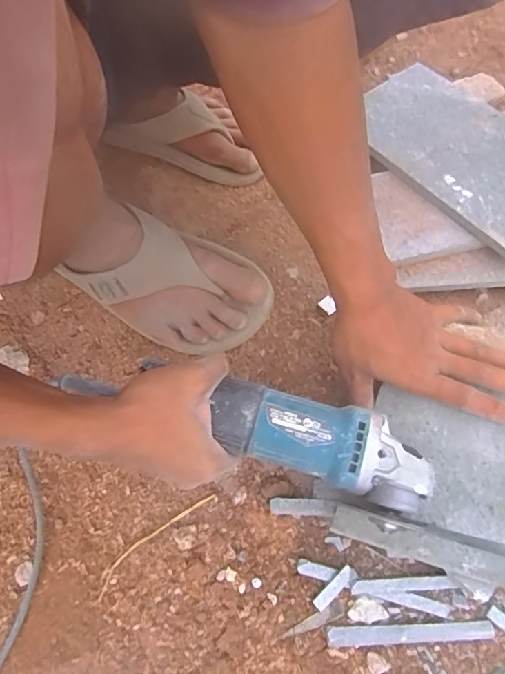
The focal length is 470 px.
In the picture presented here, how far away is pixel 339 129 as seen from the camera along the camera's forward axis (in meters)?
0.306

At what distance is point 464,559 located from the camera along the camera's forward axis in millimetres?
408

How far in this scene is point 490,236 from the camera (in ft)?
1.627

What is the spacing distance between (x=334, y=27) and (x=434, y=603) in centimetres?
47.1

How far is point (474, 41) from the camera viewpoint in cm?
69.0

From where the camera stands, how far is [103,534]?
0.471 meters

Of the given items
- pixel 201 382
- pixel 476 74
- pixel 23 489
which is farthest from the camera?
pixel 476 74

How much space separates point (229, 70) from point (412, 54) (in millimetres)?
536

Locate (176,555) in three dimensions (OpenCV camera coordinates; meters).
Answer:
(-0.075, 0.214, 0.460)

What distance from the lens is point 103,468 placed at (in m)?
0.484

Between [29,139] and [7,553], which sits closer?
[29,139]

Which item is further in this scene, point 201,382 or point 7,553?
point 7,553

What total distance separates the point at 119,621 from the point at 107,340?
275 millimetres

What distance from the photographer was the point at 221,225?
565 mm

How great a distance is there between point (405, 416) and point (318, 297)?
0.168 metres

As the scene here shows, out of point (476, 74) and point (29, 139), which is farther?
point (476, 74)

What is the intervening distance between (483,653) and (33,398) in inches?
17.65

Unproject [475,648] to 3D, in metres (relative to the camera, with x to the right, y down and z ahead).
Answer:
(0.204, 0.284, 0.430)

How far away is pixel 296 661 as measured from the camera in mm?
424

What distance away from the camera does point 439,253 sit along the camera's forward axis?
0.517m

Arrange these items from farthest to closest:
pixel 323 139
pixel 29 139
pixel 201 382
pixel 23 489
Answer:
pixel 23 489 > pixel 201 382 > pixel 323 139 > pixel 29 139

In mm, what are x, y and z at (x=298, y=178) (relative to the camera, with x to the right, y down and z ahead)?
(32, -111, 329)

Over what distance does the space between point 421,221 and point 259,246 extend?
18.8 centimetres
